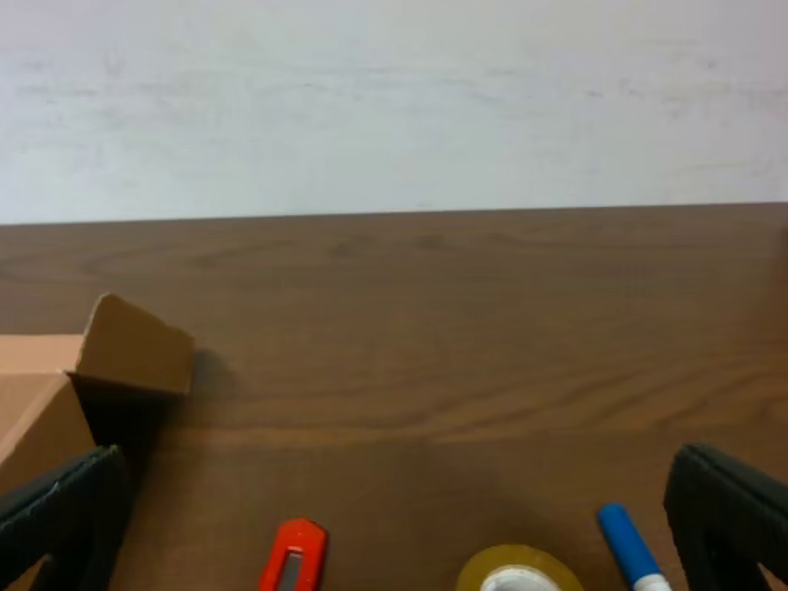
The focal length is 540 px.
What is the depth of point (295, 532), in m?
0.263
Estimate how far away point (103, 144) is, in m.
0.529
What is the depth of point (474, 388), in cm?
36.5
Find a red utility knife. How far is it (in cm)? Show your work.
Pixel: (293, 533)
Endpoints: (272, 552), (322, 563)
Size in pixels = sqrt((322 - 272)^2 + (563 - 552)^2) = 51 px
Real size: about 2.5 cm
Depth = focal length * real size / size in pixels = 540 * 2.5 / 51 = 26.5 cm
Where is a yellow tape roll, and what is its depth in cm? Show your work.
Pixel: (507, 566)
Endpoints: (464, 567), (568, 567)
Size in pixels = 568 - 464 = 104 px
Real size: about 4.6 cm
Depth = focal length * real size / size in pixels = 540 * 4.6 / 104 = 23.9 cm
